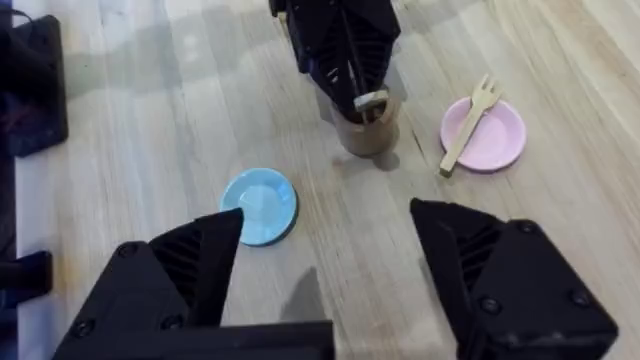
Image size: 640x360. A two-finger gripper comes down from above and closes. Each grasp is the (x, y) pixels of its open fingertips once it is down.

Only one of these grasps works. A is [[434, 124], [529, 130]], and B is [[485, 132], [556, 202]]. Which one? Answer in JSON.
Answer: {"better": "A", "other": "slips"}

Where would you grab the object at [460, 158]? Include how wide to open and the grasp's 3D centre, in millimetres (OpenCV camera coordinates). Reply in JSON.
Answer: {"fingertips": [[434, 124], [529, 130]], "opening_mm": 90, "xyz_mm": [156, -47, 364]}

